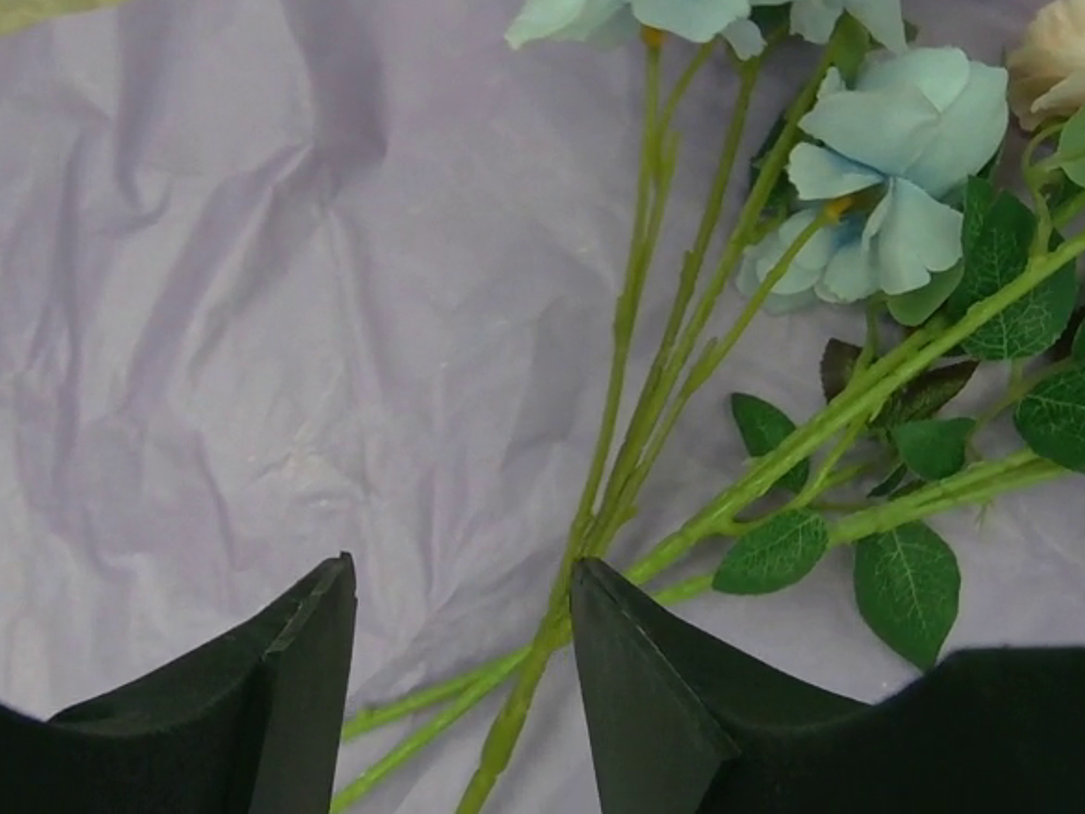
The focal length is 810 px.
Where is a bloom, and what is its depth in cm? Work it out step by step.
Pixel: (909, 128)
Opposite edges: (835, 301), (938, 48)
Size in the image = sqrt((938 - 835)**2 + (301 - 48)**2) = 273 px
True size ~ 6.2 cm
Depth = focal length * true size / size in the image = 810 * 6.2 / 273 = 18.4 cm
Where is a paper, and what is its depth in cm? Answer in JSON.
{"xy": [140, 336], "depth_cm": 26.9}
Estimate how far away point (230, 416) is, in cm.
26.1
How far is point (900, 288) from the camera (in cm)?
18.7
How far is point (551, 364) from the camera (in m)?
0.244
